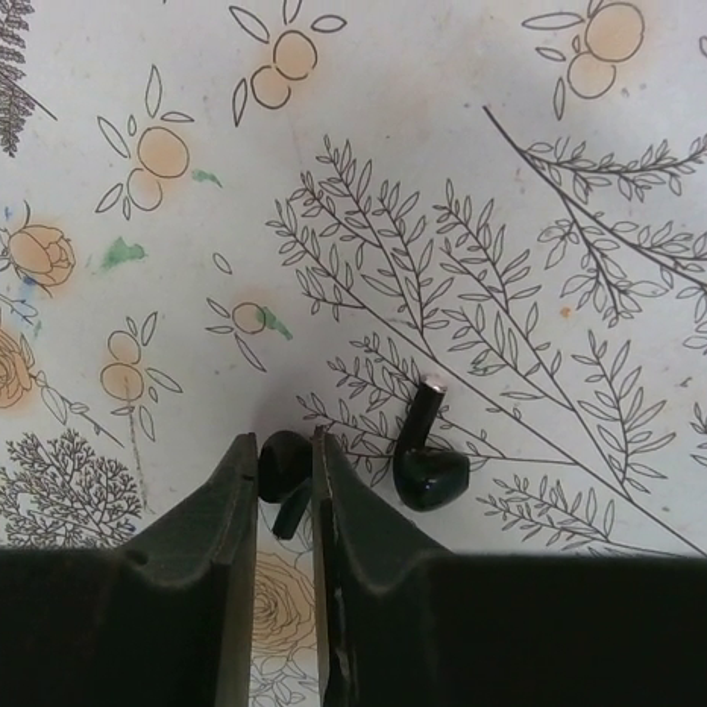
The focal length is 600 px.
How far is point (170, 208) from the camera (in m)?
0.14
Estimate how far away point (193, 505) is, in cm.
9.6
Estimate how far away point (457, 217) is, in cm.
12.7
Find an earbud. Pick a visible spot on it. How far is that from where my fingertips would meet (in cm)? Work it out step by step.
Where the fingertips would meet: at (287, 447), depth ≈ 14.9 cm
Earbud: at (430, 477), depth ≈ 14.2 cm
Ahead = object depth - fingertip depth = 14.2 - 14.9 = -0.7 cm
Right of the fingertips ≈ 3.4 cm
Down from the fingertips ≈ 0.6 cm
Distance = √(ahead² + right² + down²) = √((-0.7)² + 3.4² + 0.6²) = 3.5 cm
